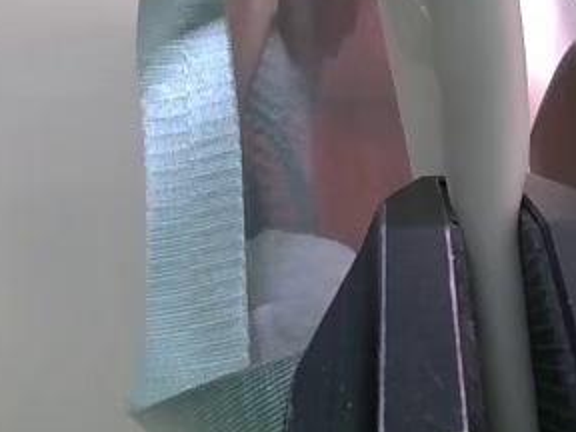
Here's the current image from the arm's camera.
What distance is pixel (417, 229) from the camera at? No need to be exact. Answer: Approximately 74mm
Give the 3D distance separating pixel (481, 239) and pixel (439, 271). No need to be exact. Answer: Approximately 10mm
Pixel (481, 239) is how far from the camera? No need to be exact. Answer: Approximately 77mm
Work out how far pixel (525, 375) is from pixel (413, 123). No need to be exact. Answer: Approximately 34mm
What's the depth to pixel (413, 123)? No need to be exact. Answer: Approximately 91mm
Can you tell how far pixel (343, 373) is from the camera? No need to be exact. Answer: Approximately 64mm
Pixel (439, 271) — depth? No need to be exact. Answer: Approximately 70mm
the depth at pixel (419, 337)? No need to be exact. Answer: Approximately 64mm
